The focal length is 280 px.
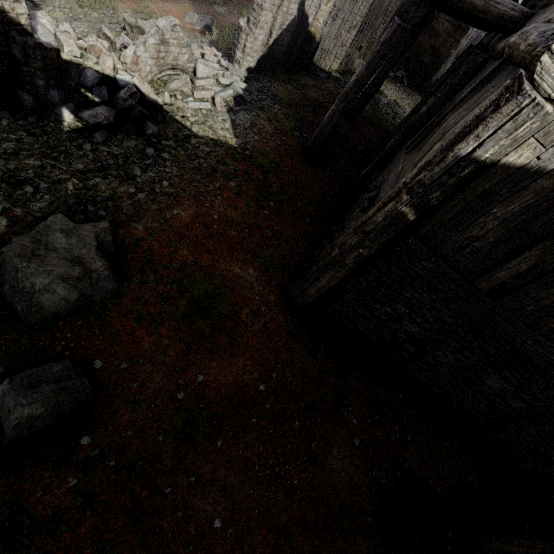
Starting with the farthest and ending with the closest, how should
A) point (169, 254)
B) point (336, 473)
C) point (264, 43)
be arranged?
1. point (264, 43)
2. point (169, 254)
3. point (336, 473)

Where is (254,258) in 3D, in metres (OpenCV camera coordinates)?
(-0.51, -0.43, 6.36)

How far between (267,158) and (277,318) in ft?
15.9

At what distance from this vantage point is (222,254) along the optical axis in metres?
6.06

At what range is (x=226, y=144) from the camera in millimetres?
7891

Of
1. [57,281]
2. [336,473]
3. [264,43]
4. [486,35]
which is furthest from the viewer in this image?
[264,43]

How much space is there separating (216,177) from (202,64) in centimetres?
437

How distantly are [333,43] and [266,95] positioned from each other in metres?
7.55

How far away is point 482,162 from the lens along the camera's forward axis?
3.29 m

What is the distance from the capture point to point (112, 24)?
34.4 feet

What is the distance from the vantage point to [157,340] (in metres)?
4.72

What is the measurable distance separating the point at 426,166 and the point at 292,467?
491 cm

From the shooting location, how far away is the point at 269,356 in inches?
211

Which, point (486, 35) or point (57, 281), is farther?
point (486, 35)

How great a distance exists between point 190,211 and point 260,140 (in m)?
3.91

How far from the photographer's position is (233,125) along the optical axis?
332 inches

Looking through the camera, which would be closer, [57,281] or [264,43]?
[57,281]

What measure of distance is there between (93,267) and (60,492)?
306cm

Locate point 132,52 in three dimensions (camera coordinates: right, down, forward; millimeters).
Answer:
(-3779, -5854, 7219)

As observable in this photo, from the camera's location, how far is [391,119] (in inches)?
576

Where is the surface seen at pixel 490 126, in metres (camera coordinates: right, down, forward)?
(2.38, -1.67, 3.08)

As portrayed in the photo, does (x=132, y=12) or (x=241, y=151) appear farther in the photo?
(x=132, y=12)

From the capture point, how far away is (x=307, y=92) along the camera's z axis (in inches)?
468
